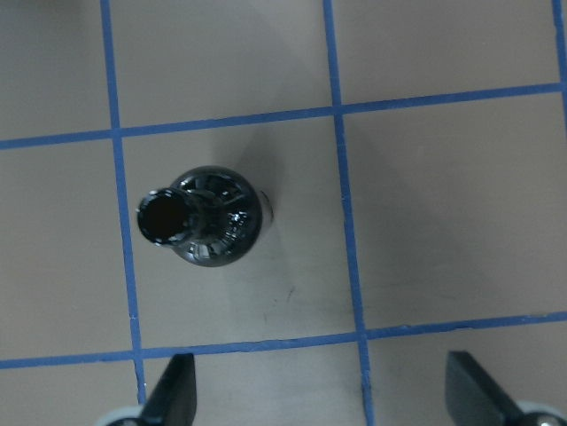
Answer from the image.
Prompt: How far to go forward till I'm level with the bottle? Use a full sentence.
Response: The remaining forward travel before the fingers are even with the bottle is 7.1 centimetres.

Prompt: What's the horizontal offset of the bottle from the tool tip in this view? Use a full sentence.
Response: To line the gripper up with the bottle, it needs to move 5.5 centimetres to the left.

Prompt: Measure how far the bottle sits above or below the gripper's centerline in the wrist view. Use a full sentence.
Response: In the tool frame, the up-or-down offset from the tool line to the bottle is 4.9 centimetres up.

